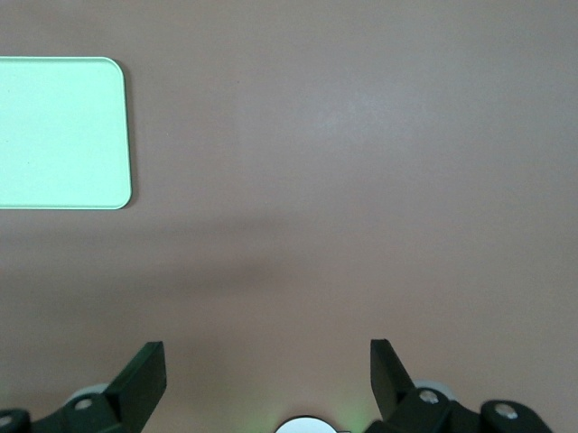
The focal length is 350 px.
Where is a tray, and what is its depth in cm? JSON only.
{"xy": [65, 160], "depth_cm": 63.3}
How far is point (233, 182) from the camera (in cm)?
63.7
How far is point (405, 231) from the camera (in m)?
0.644
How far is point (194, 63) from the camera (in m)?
0.605
